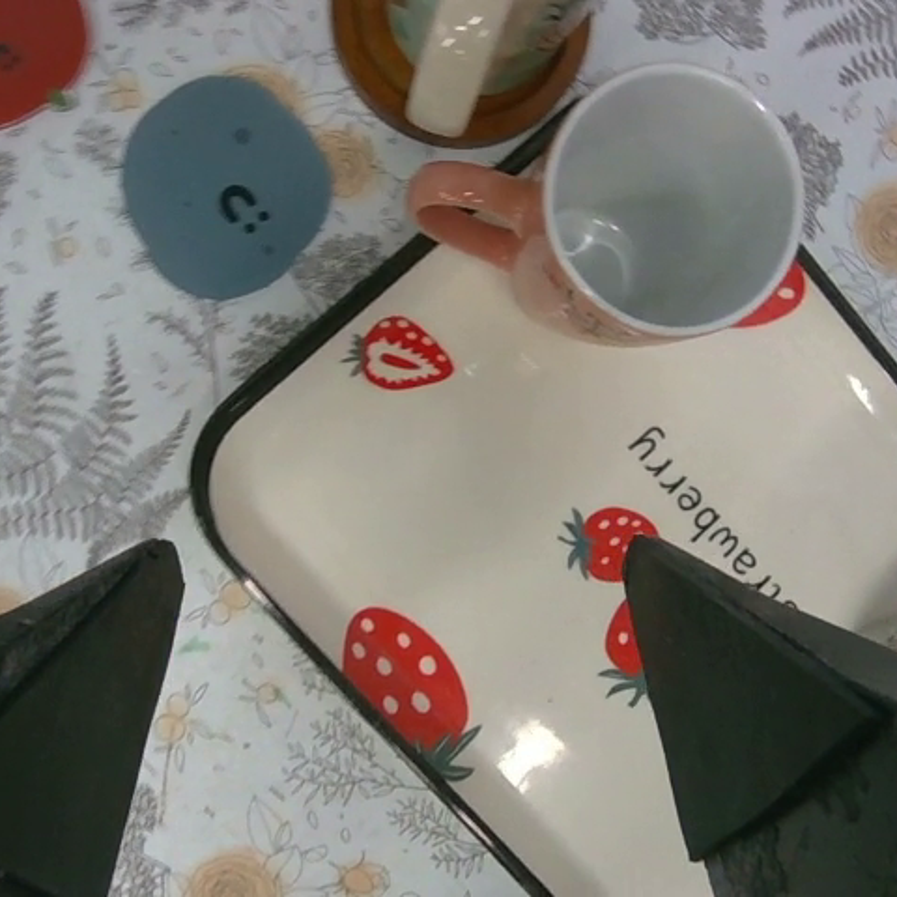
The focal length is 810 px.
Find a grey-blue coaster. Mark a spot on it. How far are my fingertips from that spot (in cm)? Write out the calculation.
Where the fingertips would meet: at (401, 557), depth ≈ 14.9 cm
Grey-blue coaster: at (225, 184), depth ≈ 32.9 cm
Ahead = object depth - fingertip depth = 32.9 - 14.9 = 18.0 cm
Right of the fingertips ≈ -7.3 cm
Down from the fingertips ≈ -13.0 cm
Straight-line distance = √(ahead² + right² + down²) = √(18.0² + (-7.3)² + (-13.0)²) = 23.4 cm
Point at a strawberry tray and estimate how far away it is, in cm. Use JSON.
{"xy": [447, 541], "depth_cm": 33.9}
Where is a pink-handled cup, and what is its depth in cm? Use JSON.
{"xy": [673, 197], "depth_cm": 29.7}
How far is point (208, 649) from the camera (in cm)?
33.2
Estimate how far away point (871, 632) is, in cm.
35.0
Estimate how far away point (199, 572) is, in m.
0.331
